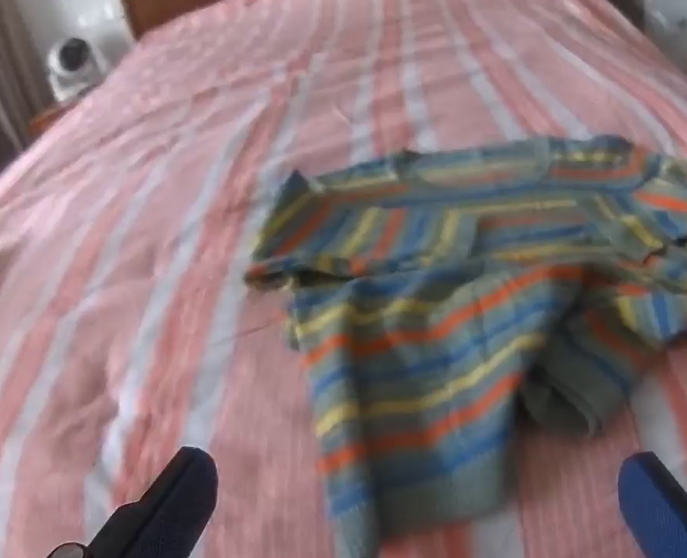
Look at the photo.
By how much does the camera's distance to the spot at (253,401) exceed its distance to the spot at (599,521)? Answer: 4.6 inches.
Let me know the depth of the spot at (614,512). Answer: 8.5 inches.
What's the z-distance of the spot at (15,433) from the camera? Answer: 14.3 inches.
